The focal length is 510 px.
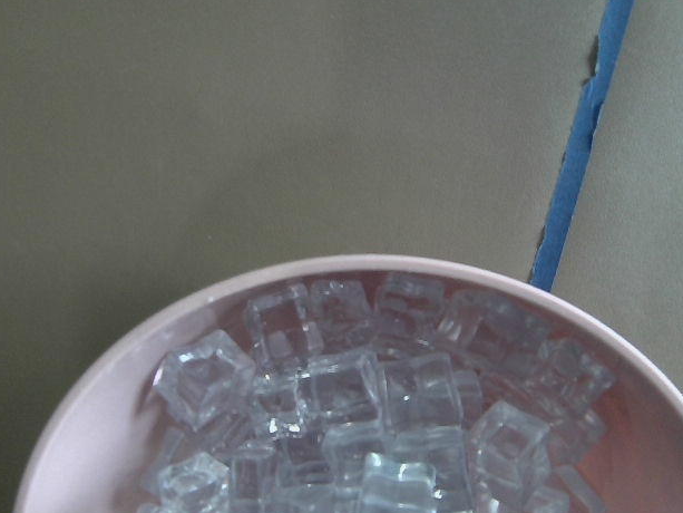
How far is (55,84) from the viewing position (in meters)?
0.22

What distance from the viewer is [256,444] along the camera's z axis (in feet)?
0.59

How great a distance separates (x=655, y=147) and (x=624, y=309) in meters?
0.07

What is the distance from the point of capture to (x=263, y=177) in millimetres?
222

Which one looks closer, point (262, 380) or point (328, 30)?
point (262, 380)

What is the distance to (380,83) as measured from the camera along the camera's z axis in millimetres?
212

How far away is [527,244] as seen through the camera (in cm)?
22.0

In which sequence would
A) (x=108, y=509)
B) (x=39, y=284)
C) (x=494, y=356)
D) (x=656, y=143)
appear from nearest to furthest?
(x=494, y=356)
(x=108, y=509)
(x=656, y=143)
(x=39, y=284)

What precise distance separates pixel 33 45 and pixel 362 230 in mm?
159

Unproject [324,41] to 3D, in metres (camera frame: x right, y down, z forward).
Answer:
(-0.007, -0.088, 0.211)

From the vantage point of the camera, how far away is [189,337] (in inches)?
6.83

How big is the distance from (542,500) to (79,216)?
21.6 centimetres

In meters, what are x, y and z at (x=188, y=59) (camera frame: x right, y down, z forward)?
(-0.064, -0.082, 0.216)

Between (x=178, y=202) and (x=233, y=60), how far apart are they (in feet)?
0.21

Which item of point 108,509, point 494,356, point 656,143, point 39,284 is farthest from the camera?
point 39,284

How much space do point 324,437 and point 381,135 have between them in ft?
0.40

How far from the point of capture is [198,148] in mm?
221

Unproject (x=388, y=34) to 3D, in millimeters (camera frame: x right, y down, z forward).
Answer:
(19, -90, 209)

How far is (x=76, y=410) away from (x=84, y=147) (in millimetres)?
131

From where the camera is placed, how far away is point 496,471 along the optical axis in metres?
0.17

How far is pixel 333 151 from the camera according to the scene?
0.715ft

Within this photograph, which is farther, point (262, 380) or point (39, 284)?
point (39, 284)

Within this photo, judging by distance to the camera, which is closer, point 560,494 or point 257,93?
point 560,494
